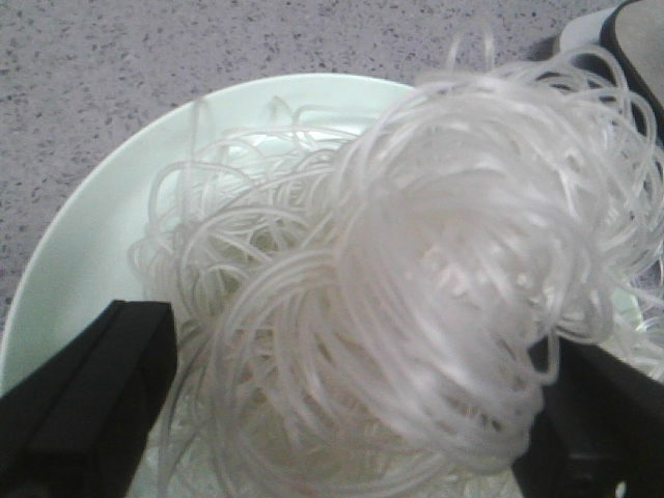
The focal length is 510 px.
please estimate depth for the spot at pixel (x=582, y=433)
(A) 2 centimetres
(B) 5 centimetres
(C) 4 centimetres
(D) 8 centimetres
(D)
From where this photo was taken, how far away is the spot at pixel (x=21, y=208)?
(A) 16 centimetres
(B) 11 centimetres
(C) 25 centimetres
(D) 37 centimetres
(A)
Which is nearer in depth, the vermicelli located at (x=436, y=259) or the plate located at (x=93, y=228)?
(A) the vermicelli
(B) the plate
(A)
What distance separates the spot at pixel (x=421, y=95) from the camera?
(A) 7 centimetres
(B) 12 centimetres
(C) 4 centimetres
(B)
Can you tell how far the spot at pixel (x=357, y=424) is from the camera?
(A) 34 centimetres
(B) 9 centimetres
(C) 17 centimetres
(B)
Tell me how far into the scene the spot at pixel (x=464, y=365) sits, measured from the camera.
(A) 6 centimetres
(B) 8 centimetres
(B)
